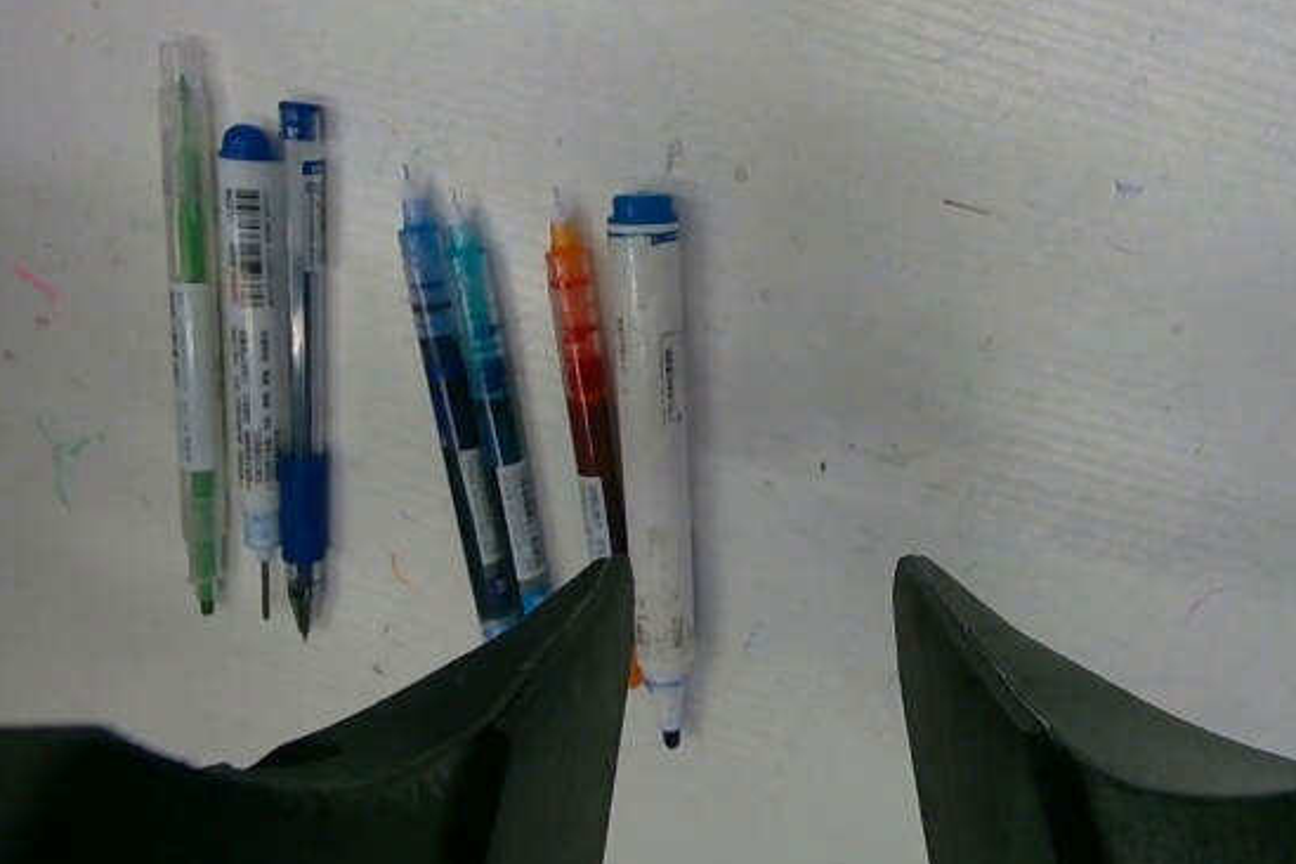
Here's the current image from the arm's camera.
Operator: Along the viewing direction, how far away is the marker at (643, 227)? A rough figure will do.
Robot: 19 cm
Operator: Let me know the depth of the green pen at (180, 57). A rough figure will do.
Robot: 20 cm
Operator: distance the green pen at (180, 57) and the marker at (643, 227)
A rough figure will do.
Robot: 11 cm
